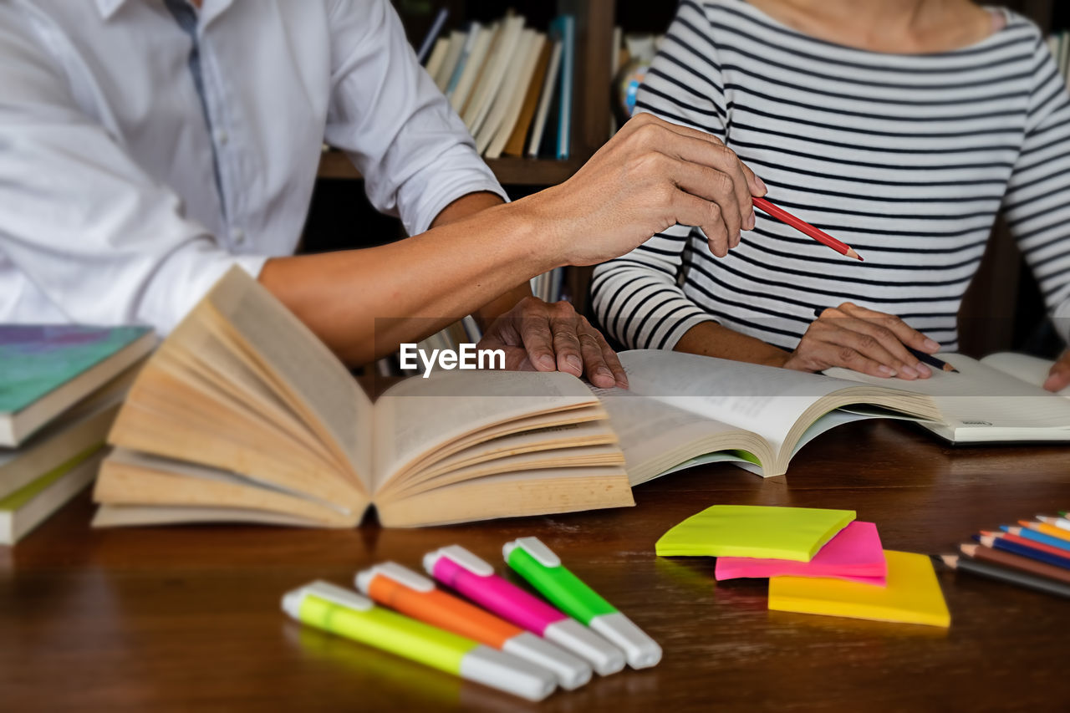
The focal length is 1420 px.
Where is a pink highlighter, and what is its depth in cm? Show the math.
Position in the image: (520, 607)
Opposite edges: (428, 553), (623, 667)
Size in the image = sqrt((623 - 428)^2 + (667 - 553)^2) = 226 px
Physical size ≈ 9.6 cm
Depth = focal length * physical size / size in the image = 1420 * 9.6 / 226 = 60.3 cm
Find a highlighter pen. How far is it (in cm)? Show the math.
Position in the image: (413, 639)
Opposite edges: (285, 594), (552, 690)
Size in the image = sqrt((552 - 285)^2 + (690 - 594)^2) = 284 px
Physical size ≈ 11.6 cm
Depth = focal length * physical size / size in the image = 1420 * 11.6 / 284 = 58.0 cm
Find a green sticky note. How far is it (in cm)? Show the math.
Position in the image: (756, 531)
Opposite edges: (657, 542), (854, 518)
Size in the image = sqrt((854 - 657)^2 + (542 - 518)^2) = 198 px
Physical size ≈ 9.6 cm
Depth = focal length * physical size / size in the image = 1420 * 9.6 / 198 = 68.8 cm
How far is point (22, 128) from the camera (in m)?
0.768
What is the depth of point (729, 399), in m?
0.853
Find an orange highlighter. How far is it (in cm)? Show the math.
Position in the image: (466, 620)
Opposite edges: (359, 572), (589, 678)
Size in the image = sqrt((589 - 359)^2 + (678 - 572)^2) = 253 px
Physical size ≈ 10.6 cm
Depth = focal length * physical size / size in the image = 1420 * 10.6 / 253 = 59.5 cm
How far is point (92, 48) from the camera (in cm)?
89.2
